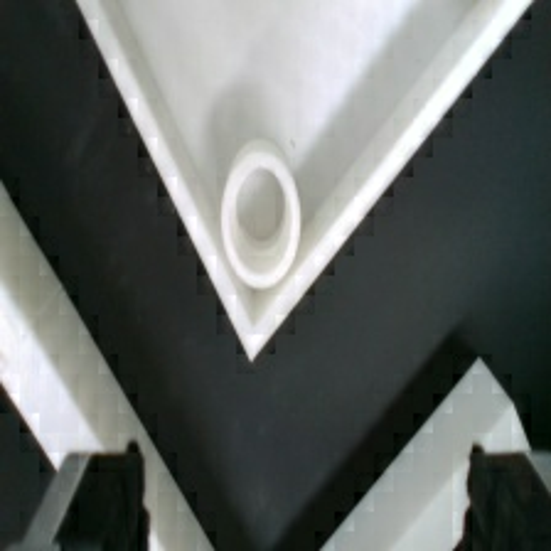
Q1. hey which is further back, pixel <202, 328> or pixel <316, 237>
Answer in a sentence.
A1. Given pixel <202, 328> and pixel <316, 237>, the farther one from the lens is pixel <202, 328>.

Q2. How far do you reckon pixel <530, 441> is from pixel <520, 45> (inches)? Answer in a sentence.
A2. From pixel <530, 441> to pixel <520, 45> it is 4.8 in.

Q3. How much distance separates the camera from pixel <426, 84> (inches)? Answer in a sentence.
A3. From the look of it, pixel <426, 84> is 6.6 in from the camera.

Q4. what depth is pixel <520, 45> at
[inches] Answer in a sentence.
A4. Seen from the camera, pixel <520, 45> lies at a depth of 7.1 in.

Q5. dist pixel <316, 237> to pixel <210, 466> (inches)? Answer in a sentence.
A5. The real-world distance between pixel <316, 237> and pixel <210, 466> is approximately 3.8 in.

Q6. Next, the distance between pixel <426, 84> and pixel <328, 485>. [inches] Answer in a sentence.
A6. The vector from pixel <426, 84> to pixel <328, 485> has a length of 5.0 in.

